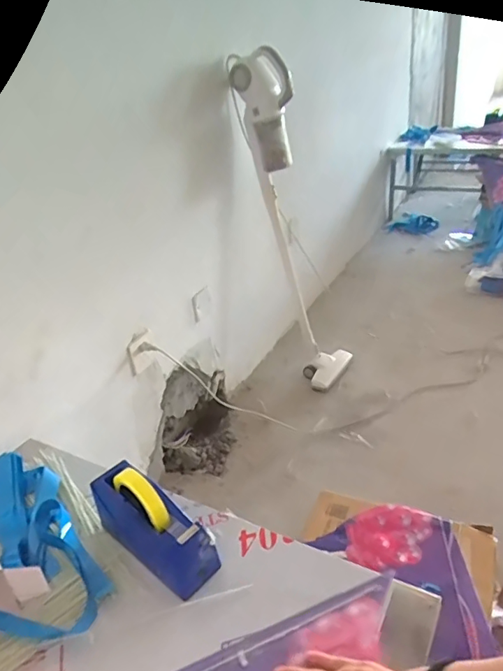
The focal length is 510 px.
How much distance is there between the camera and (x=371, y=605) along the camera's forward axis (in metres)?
0.634

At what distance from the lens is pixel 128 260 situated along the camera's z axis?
4.353 ft

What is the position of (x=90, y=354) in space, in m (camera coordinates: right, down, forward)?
(-0.371, 0.044, 1.173)

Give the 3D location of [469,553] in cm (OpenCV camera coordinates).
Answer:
(45.4, 45.4, 105.9)

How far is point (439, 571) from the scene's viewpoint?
989mm

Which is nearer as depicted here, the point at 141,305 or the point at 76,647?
the point at 76,647

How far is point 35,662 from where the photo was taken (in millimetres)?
623

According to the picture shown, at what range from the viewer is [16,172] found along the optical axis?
46.40 inches

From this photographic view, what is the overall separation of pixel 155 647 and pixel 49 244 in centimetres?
81.2

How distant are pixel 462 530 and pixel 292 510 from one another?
0.439 m

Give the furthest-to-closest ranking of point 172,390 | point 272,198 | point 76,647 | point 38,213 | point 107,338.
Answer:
point 272,198, point 172,390, point 107,338, point 38,213, point 76,647

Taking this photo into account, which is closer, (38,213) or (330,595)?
(330,595)

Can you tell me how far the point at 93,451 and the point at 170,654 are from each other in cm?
60.9

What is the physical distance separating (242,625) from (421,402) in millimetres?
1119

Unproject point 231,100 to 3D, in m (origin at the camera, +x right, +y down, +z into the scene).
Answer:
(-0.057, -0.675, 1.462)

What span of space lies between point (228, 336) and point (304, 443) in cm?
51.5

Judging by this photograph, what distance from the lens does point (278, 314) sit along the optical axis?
1.766m

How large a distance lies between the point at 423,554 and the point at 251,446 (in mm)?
626

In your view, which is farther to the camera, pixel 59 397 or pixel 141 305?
pixel 141 305

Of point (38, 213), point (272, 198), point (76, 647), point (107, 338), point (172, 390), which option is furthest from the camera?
point (272, 198)

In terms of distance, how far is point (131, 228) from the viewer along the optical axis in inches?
55.50

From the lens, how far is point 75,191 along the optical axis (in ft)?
4.116

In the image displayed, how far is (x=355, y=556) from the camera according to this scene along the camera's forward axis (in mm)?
1042
